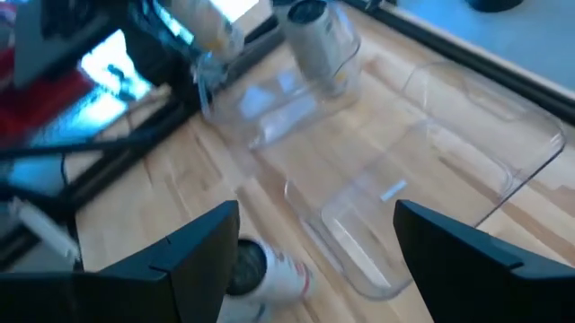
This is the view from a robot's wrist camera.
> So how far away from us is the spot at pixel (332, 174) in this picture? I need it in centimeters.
44.8 centimeters
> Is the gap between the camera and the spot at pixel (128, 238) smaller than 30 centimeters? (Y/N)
N
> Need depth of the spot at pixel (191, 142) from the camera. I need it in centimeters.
58.7 centimeters
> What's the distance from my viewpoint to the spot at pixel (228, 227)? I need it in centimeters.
9.1 centimeters
